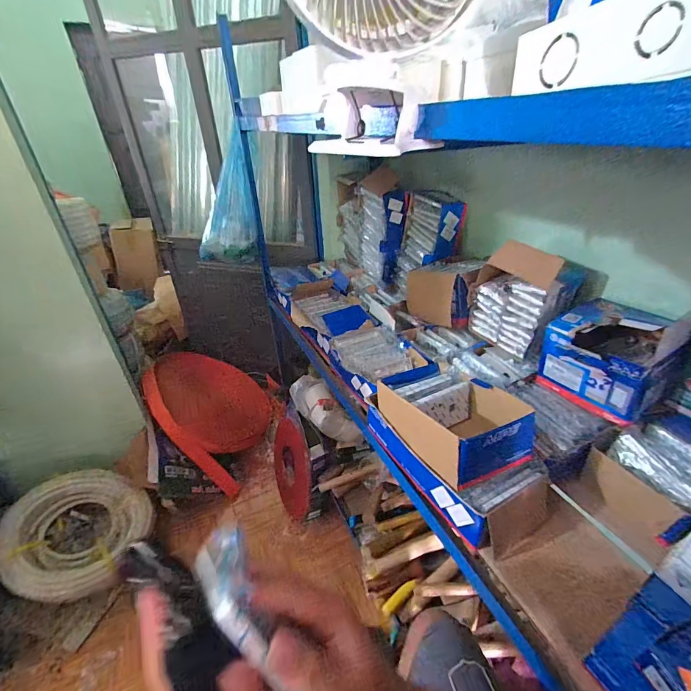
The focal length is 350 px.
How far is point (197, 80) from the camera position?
1.253m

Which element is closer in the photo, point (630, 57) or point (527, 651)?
point (630, 57)

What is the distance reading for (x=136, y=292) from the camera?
2064 millimetres

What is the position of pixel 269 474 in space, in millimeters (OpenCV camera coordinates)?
(-333, 565, 1552)

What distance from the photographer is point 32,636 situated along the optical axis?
101.7 centimetres

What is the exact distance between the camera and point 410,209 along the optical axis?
1.020 m

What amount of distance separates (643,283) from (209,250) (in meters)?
1.075

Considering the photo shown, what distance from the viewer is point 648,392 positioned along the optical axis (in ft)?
1.902

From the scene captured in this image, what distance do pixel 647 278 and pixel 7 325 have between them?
1627mm

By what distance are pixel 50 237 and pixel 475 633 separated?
149.8 cm

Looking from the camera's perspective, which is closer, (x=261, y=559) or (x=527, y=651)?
(x=527, y=651)

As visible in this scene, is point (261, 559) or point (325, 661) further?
point (261, 559)

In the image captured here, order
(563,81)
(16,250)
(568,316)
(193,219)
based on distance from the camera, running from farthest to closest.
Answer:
1. (193,219)
2. (16,250)
3. (568,316)
4. (563,81)

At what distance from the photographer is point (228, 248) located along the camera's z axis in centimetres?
108.1

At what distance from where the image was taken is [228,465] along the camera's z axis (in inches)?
58.32

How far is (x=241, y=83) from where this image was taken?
161.4cm

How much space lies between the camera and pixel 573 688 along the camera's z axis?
0.407 m

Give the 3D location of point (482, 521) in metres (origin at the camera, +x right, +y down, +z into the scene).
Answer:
(0.189, 0.244, 0.490)

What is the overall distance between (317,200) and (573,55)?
3.807ft

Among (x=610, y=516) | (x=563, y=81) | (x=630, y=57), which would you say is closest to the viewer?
(x=630, y=57)

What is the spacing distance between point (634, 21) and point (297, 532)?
1.406 meters

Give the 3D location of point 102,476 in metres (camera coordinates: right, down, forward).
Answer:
(-0.865, 0.468, 1.262)

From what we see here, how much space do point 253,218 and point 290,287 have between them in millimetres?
236
